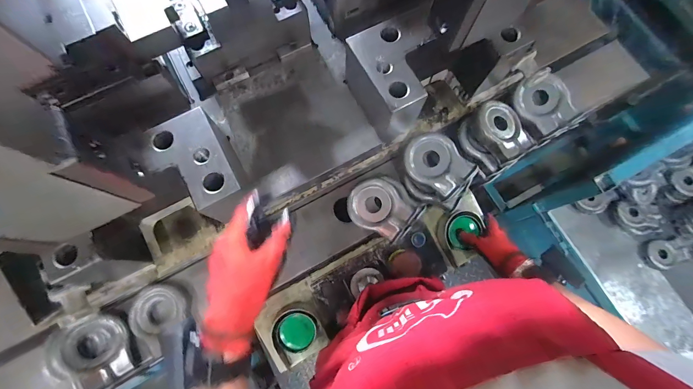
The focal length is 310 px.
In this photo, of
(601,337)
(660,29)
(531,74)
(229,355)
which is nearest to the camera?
(601,337)

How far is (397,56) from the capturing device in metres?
0.438

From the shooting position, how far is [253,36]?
51.6cm

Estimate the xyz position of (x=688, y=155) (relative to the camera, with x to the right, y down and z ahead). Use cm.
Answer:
(102.0, -11.7, 93.3)

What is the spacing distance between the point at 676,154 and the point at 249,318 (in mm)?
1317

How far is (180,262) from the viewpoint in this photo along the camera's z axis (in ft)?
1.826

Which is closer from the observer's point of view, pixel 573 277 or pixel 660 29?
pixel 573 277

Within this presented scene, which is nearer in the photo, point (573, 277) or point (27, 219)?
point (27, 219)

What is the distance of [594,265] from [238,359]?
3.792ft

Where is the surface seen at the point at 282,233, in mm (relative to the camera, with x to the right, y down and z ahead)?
(-69, 43, 342)

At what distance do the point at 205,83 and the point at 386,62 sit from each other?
1.006ft

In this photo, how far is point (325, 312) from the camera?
591mm

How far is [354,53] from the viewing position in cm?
44.4

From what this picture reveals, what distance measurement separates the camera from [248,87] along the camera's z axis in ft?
1.762

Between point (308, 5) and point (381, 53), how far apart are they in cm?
23.6

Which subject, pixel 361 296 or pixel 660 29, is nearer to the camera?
pixel 361 296

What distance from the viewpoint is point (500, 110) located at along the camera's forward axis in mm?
605

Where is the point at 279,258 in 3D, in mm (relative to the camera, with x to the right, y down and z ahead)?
(-71, 68, 332)

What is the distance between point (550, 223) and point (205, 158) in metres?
0.871

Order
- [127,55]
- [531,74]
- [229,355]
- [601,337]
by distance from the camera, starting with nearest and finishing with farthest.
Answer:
1. [601,337]
2. [229,355]
3. [127,55]
4. [531,74]

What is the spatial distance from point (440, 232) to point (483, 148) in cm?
18.4

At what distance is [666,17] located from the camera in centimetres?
120.4

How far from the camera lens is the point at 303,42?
1.783ft
